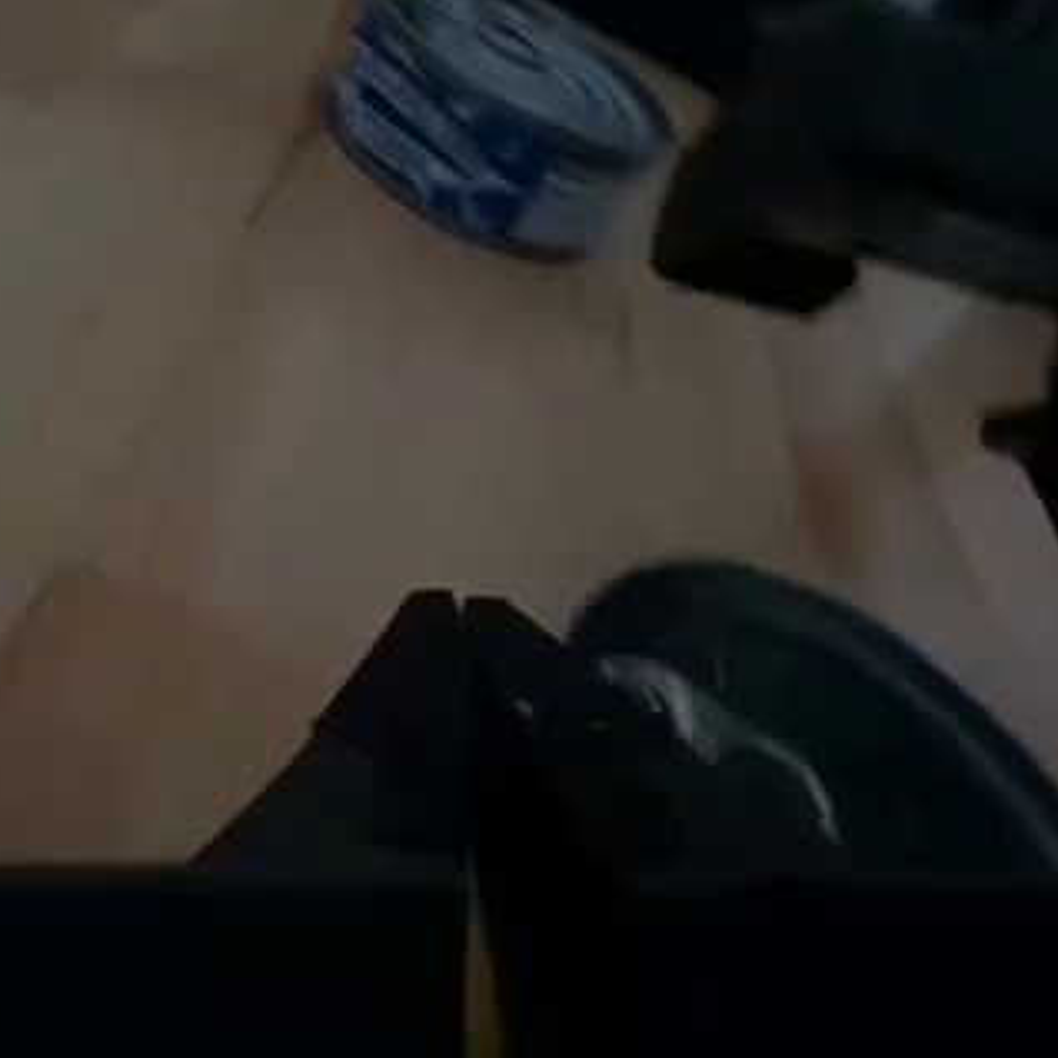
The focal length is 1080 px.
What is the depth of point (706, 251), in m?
0.142
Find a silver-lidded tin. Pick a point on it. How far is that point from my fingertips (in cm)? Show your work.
Where the fingertips would meet: at (480, 656), depth ≈ 11.0 cm
Silver-lidded tin: at (494, 114), depth ≈ 23.2 cm
Ahead = object depth − fingertip depth = 23.2 − 11.0 = 12.2 cm
Right of the fingertips ≈ 1.4 cm
Down from the fingertips ≈ -9.5 cm
Distance = √(ahead² + right² + down²) = √(12.2² + 1.4² + (-9.5)²) = 15.5 cm
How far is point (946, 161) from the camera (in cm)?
10.5
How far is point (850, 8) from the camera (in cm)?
11.1
